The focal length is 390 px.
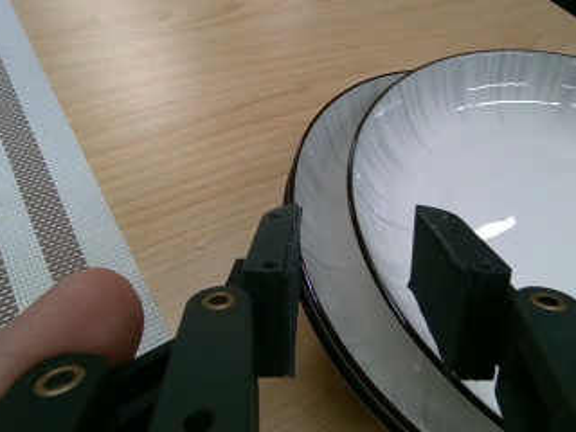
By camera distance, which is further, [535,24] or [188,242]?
[535,24]

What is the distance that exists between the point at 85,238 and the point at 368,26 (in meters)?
0.247

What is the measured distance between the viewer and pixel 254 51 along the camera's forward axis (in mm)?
242

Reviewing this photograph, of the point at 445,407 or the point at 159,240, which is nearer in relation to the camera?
the point at 445,407

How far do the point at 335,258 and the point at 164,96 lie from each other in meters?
0.146

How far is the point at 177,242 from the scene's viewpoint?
156mm

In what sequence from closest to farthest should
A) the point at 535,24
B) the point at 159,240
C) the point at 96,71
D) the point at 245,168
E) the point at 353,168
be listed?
1. the point at 353,168
2. the point at 159,240
3. the point at 245,168
4. the point at 96,71
5. the point at 535,24

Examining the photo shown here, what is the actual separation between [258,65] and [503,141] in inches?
5.65

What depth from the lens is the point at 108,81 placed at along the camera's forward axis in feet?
0.667

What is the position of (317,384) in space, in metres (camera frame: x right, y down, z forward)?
(0.010, 0.057, 0.131)

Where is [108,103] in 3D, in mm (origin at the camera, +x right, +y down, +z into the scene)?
(-85, -54, 194)

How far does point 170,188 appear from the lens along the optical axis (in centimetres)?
17.1

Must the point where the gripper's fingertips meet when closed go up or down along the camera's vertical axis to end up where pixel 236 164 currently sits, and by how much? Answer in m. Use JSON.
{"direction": "up", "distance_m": 0.030}

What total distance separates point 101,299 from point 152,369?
0.015 meters

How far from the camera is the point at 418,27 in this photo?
30.4cm

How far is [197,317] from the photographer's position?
64 millimetres

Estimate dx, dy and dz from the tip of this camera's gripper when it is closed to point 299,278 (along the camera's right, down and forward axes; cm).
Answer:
(-1.8, 0.8, -2.2)

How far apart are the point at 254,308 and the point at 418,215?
0.046m

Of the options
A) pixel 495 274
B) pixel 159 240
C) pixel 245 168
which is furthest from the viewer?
pixel 245 168

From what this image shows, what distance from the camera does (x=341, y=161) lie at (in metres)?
0.136

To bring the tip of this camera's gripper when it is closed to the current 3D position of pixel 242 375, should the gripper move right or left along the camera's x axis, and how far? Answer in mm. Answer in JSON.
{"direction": "left", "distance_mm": 27}

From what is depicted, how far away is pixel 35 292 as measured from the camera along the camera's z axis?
0.137 m

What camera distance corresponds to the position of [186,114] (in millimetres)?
199

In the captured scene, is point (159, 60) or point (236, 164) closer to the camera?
point (236, 164)

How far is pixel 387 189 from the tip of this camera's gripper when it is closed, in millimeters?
51

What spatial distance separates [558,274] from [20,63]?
269 millimetres

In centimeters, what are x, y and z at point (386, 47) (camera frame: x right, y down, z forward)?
(7.1, -12.2, 27.5)
